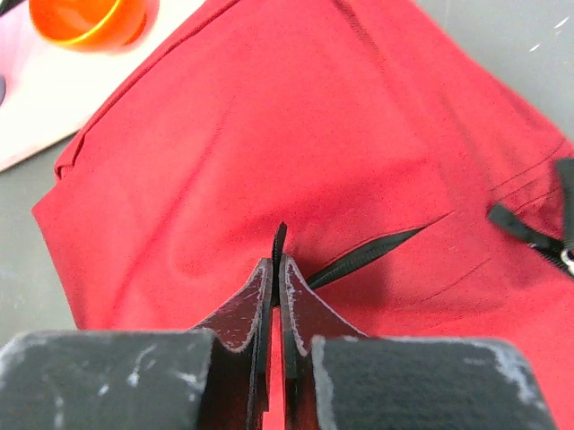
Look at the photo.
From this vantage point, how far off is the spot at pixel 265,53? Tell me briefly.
Maybe 21 cm.
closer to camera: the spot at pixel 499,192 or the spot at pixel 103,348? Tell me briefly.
The spot at pixel 103,348 is in front.
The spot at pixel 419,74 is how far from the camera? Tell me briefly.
The depth is 20 cm.
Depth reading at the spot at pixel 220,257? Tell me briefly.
The spot at pixel 220,257 sits about 20 cm away.
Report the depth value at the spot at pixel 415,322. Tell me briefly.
Close to 18 cm.
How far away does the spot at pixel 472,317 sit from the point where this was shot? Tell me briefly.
I'd estimate 18 cm.
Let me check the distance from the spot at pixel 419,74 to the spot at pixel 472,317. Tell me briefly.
About 14 cm.
